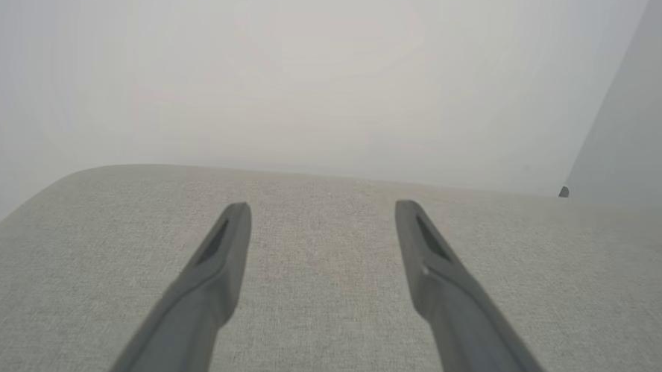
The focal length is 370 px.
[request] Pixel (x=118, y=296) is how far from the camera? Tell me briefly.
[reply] Along the camera's viewing axis, pixel (x=118, y=296) is 29.0 cm out.
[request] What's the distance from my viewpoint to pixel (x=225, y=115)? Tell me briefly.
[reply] The distance from the camera to pixel (x=225, y=115) is 69.6 cm.
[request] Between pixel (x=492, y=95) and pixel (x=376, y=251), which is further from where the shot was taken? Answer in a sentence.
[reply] Of pixel (x=376, y=251) and pixel (x=492, y=95), the one sitting further away is pixel (x=492, y=95).
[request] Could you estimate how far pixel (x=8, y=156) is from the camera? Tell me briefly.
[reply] Looking through the camera, pixel (x=8, y=156) is about 73.6 cm away.
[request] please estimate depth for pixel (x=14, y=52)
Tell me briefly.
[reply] The picture puts pixel (x=14, y=52) at a depth of 62.2 cm.
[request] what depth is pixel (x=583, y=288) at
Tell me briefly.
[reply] The distance from the camera to pixel (x=583, y=288) is 33.7 cm.
